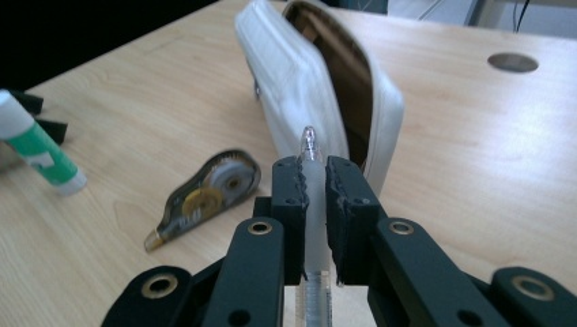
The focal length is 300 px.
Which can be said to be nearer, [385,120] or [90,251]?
[385,120]

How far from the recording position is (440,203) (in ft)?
0.718

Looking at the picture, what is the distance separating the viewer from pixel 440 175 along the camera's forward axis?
23.8 centimetres

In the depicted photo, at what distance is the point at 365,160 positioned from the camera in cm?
16.8

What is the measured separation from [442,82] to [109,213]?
0.361m

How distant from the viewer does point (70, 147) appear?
0.324m

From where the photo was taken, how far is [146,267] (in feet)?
0.690

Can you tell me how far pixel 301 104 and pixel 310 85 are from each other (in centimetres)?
1.1

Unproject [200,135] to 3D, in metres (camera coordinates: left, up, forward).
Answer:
(0.091, 0.030, 0.310)

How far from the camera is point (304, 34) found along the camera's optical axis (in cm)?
25.3

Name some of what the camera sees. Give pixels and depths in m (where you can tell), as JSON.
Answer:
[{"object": "desk", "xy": [476, 157], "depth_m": 0.246}, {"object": "clear pen", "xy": [310, 154]}, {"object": "white pouch", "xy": [300, 82], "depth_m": 0.158}]

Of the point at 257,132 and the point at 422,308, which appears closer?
the point at 422,308

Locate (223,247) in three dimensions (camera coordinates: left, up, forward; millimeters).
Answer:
(46, -60, 215)

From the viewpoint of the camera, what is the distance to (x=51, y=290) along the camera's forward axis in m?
0.208

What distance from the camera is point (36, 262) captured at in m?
0.225

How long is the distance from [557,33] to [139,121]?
2.206 m

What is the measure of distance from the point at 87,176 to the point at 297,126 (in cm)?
24.3

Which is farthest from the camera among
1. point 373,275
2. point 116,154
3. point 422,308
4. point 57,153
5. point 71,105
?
point 71,105
